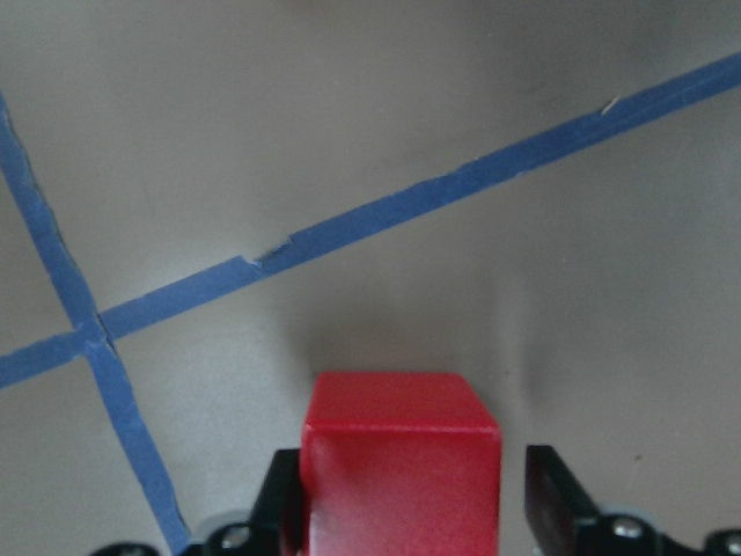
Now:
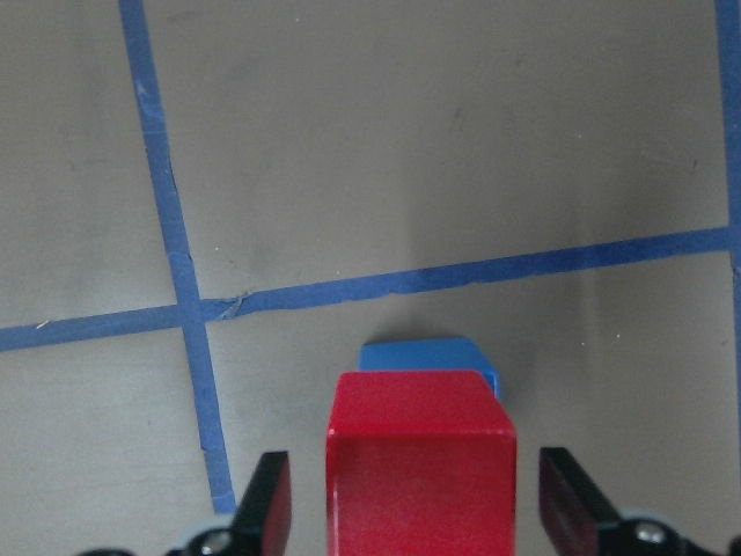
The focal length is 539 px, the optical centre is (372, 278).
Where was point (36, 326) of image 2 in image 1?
[597, 113]
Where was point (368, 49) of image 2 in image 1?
out of view
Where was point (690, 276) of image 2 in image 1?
out of view
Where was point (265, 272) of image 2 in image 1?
out of view
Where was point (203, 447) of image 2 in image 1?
out of view
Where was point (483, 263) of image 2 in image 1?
out of view
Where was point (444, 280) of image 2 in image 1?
out of view
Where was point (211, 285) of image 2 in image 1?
out of view
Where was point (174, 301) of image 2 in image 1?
out of view
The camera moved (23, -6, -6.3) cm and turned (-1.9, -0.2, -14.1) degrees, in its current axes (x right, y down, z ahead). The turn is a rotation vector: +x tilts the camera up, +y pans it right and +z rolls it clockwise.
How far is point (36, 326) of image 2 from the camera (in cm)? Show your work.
In image 1: (597, 113)
Lens distortion: small
Corrected for the turn = (597, 113) rotated by (1.9, 0.2, 14.1) degrees = (637, 154)
Parallax in x = 637 − 36 = 601 px
Pixels from centre = 637 − 372 = 265 px
Depth = (focal length × move right − pixels from centre × move ahead) / parallax = (539 × 23 − 265 × (-6.3)) / 601 = (12397 − (-1669.5)) / 601 = 14066.5 / 601 = 23.4 cm
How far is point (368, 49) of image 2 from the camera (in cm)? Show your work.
In image 1: out of view, so can't triangulate
Depth ≈ 21.8 cm
